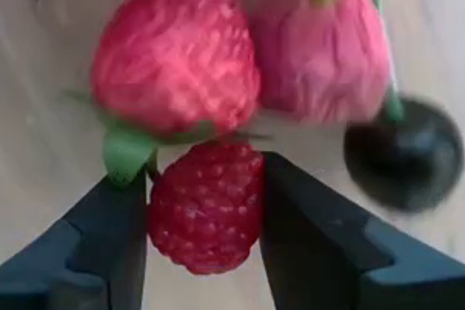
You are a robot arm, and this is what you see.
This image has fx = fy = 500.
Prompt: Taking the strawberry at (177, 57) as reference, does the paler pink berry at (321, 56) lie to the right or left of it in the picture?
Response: right

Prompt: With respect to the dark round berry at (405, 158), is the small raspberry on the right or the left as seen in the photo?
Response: left

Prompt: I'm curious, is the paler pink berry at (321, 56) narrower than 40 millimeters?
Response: yes

